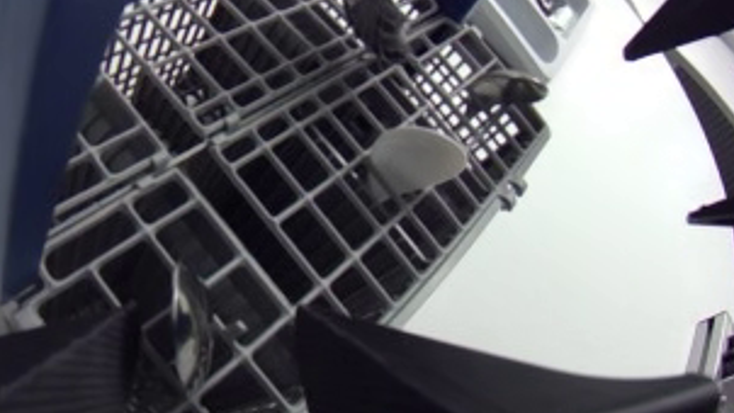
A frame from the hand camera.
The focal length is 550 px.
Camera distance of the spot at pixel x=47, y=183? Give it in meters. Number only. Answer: 0.072
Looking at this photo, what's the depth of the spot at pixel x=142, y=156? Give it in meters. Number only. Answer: 0.136
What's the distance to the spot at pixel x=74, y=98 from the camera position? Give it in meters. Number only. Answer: 0.059
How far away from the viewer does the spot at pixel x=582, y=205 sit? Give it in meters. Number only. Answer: 0.461
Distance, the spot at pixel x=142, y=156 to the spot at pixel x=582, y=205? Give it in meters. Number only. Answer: 0.410
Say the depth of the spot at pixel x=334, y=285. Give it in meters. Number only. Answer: 0.161
